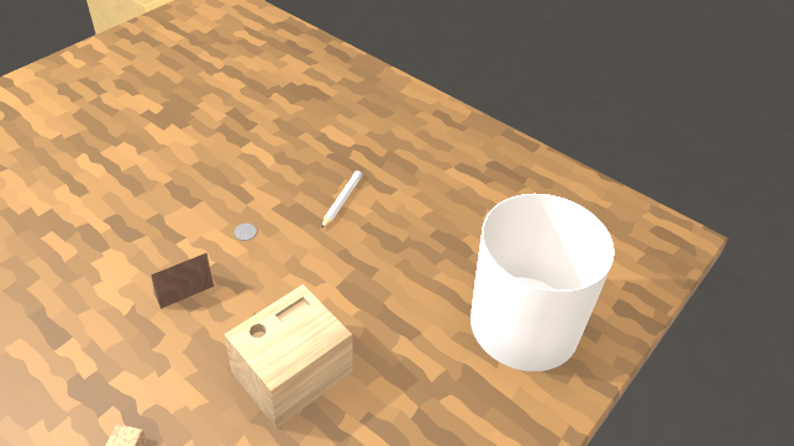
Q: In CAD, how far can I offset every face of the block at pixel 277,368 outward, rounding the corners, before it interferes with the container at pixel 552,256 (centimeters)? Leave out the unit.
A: 12.3
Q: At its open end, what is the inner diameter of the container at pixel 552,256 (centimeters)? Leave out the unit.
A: 11.1
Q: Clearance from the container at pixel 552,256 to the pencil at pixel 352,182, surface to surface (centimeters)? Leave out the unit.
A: 18.2
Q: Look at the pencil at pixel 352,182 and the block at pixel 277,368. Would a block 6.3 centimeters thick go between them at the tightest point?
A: yep
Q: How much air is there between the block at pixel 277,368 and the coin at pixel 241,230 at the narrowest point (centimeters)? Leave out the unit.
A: 12.8
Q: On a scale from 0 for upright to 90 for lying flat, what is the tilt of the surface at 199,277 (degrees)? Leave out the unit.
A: 0
